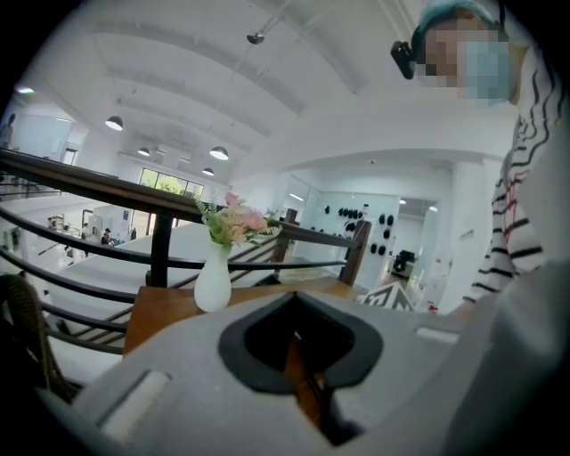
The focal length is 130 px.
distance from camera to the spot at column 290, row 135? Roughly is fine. 282 centimetres
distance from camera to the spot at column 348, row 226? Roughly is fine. 360 centimetres
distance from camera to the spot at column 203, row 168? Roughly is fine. 473 centimetres
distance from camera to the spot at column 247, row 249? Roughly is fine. 208 centimetres
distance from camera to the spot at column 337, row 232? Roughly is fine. 384 centimetres
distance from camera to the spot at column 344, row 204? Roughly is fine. 386 centimetres
